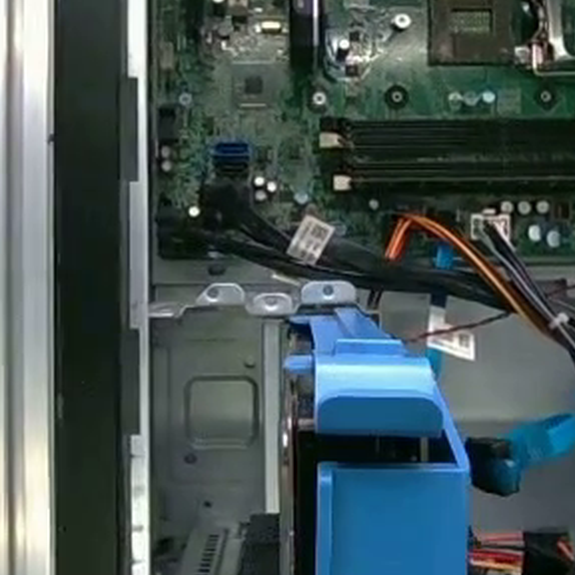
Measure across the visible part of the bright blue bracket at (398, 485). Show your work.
Actual span ≈ 2.1 cm
Endpoints: (318, 493), (467, 479)
Span in pixels = √((467 - 318)² + (493 - 479)²) = 150 px
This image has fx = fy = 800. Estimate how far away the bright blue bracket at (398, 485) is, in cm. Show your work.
Distance = focal length · actual span / span in pixels = 800 · 2.1 / 150 = 11.2 cm
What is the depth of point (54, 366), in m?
0.23
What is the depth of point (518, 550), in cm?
29.4
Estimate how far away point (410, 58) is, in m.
0.40
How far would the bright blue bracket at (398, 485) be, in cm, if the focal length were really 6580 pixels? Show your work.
Distance = focal length · actual span / span in pixels = 6580 · 2.1 / 150 = 92.1 cm
